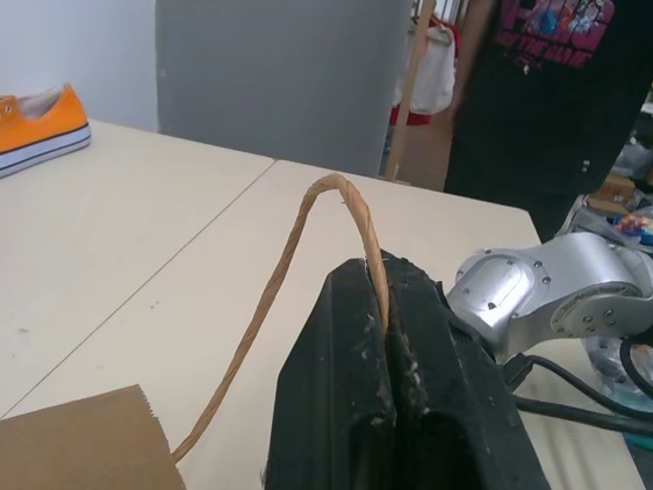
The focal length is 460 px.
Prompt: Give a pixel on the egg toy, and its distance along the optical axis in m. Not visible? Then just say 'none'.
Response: none

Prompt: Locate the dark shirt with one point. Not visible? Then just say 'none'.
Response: (567, 60)

